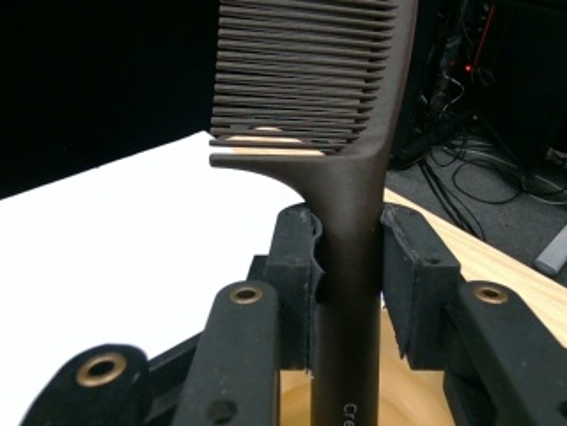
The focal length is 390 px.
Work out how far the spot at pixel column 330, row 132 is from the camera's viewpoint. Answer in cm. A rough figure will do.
The spot at pixel column 330, row 132 sits about 8 centimetres away.
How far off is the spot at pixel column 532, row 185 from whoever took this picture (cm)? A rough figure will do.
The depth is 143 centimetres.
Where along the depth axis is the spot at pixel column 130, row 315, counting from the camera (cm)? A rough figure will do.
Estimated at 26 centimetres.
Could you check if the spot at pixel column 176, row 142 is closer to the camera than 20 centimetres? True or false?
False.
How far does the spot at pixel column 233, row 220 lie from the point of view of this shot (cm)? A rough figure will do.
Around 33 centimetres.
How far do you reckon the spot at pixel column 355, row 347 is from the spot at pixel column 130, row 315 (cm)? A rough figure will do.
Somewhere around 21 centimetres.
